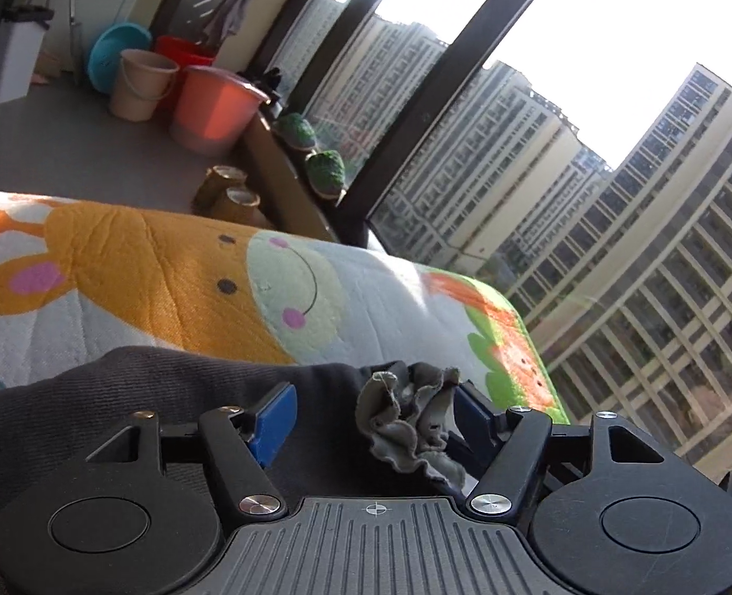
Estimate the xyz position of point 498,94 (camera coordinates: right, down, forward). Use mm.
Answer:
(348, -538, 905)

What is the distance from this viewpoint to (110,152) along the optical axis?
110.6cm

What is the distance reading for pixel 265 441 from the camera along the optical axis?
0.097 m

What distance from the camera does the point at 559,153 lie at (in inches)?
32.42

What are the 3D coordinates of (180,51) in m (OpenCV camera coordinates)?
(-0.867, -1.136, 1.416)

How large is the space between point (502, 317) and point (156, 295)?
404mm

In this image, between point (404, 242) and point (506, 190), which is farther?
point (404, 242)

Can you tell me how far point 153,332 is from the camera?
0.683ft

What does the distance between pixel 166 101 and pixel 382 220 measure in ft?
3.770

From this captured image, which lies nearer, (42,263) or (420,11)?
(42,263)

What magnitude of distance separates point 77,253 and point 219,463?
0.707 ft

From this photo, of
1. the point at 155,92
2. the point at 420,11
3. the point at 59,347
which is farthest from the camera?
the point at 155,92

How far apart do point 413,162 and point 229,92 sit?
2.623ft

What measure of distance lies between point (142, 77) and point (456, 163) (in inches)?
49.26

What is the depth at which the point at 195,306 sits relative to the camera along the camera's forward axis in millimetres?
239

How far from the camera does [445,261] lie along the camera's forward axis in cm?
103.5

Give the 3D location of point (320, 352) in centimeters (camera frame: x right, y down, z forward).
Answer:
(-3.2, 3.9, 27.4)

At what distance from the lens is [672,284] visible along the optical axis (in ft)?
2.175

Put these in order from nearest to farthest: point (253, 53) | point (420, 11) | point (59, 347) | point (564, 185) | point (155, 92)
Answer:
point (59, 347) < point (564, 185) < point (420, 11) < point (155, 92) < point (253, 53)

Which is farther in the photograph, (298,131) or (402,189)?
(298,131)

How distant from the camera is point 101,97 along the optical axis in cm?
127.9

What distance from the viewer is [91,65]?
3.887 ft

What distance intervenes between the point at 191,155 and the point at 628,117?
4.868ft
